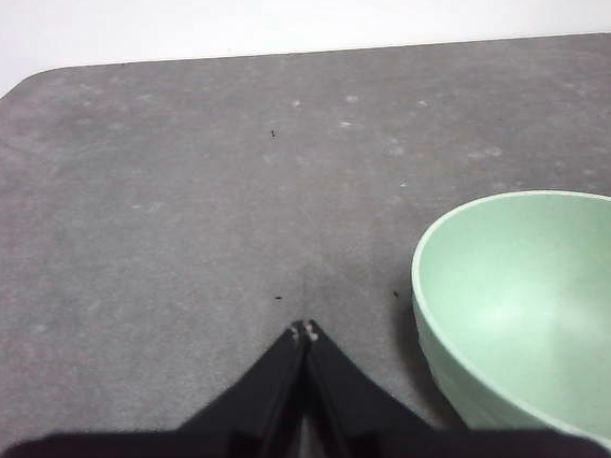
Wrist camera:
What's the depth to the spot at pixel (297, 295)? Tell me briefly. That's 30.4 centimeters.
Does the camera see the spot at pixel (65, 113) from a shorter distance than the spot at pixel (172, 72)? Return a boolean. true
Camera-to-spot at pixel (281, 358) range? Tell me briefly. Depth: 10.5 centimeters.
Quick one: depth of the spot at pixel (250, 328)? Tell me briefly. Maybe 28.2 centimeters.
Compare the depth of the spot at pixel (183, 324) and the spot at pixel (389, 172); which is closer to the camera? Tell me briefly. It's the spot at pixel (183, 324).
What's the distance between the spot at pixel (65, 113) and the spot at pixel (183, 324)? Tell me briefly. They're about 39.7 centimeters apart.
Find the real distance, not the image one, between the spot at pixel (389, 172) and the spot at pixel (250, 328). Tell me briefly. It's about 20.6 centimeters.
